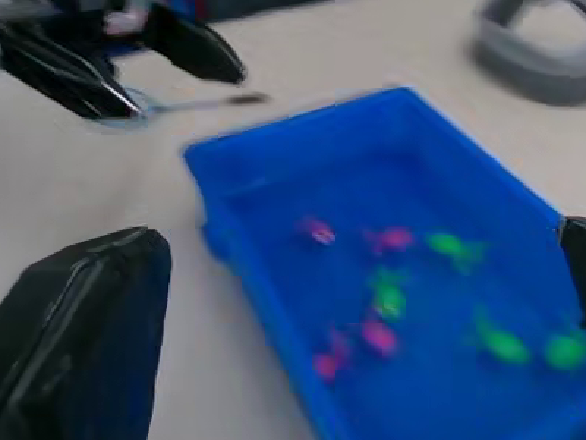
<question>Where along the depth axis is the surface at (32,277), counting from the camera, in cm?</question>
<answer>I'd estimate 7.4 centimeters.</answer>
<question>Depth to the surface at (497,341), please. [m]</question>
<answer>That's 0.343 meters.</answer>
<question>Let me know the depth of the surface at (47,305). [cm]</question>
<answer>Roughly 6.8 centimeters.</answer>
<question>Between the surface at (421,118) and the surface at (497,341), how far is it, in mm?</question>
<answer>Roughly 185 millimeters.</answer>
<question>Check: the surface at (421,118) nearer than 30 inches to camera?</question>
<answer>Yes</answer>
